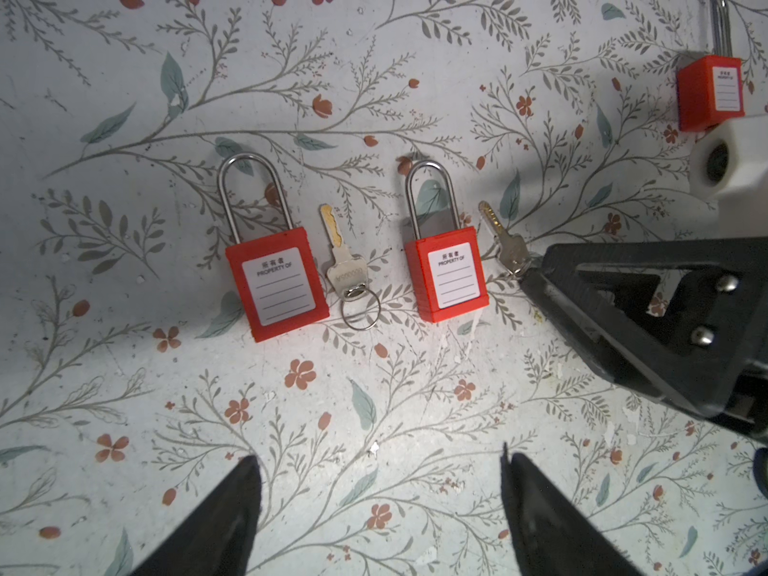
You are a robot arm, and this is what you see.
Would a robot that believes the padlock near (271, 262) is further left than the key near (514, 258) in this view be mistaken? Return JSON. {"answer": "no"}
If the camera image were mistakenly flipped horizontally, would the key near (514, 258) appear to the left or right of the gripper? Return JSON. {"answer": "left"}
